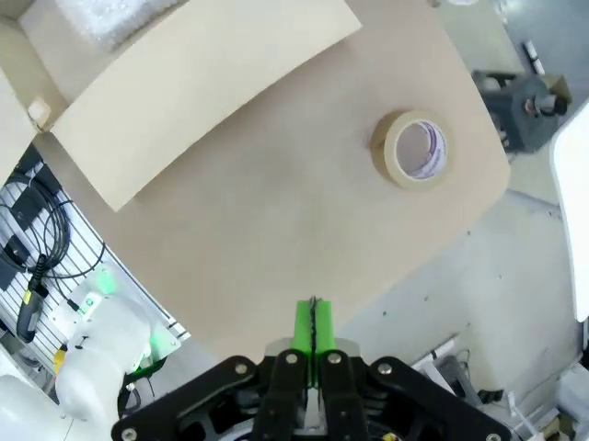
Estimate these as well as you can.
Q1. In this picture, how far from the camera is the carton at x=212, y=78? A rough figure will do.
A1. It's roughly 296mm from the lens.

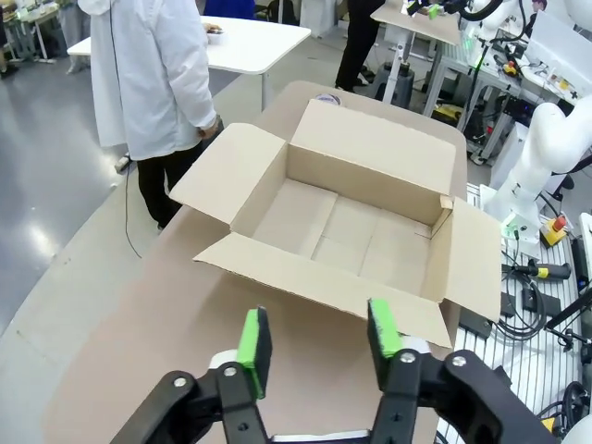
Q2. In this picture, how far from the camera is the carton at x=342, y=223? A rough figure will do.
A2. It's roughly 683mm from the lens.

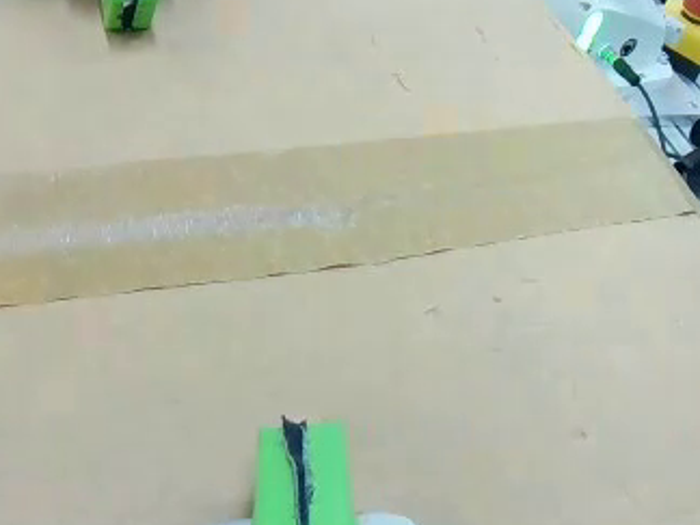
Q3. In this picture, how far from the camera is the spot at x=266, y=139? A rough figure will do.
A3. It's roughly 239mm from the lens.

